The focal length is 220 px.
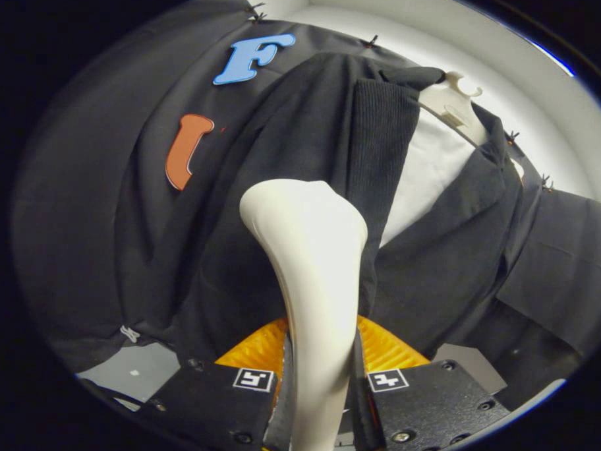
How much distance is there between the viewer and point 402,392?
45 millimetres

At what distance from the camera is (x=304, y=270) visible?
108 millimetres

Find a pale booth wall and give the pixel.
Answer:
[532, 103]

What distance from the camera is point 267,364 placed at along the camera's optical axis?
77 millimetres

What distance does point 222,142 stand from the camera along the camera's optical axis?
21.6 cm

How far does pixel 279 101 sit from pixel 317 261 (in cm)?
19.2

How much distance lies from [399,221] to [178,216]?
0.241m

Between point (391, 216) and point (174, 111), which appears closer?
point (391, 216)

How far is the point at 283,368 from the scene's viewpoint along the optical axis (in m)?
0.074

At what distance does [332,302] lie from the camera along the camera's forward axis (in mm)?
102

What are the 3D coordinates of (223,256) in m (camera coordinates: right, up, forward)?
(-0.067, -0.030, 0.178)

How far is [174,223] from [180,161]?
55.2 centimetres

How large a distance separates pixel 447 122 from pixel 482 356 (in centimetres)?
95.9

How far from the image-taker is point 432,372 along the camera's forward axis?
0.051 meters

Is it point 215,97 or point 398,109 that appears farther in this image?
point 215,97

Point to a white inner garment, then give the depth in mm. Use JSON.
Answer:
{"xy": [426, 169], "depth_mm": 179}

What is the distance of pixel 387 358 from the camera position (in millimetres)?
76

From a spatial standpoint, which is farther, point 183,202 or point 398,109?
point 183,202

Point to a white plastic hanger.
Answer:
(460,103)

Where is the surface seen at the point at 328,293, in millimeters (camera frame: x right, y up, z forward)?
(14, -40, 104)

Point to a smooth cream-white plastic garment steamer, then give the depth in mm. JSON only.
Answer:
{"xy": [311, 288], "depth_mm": 105}
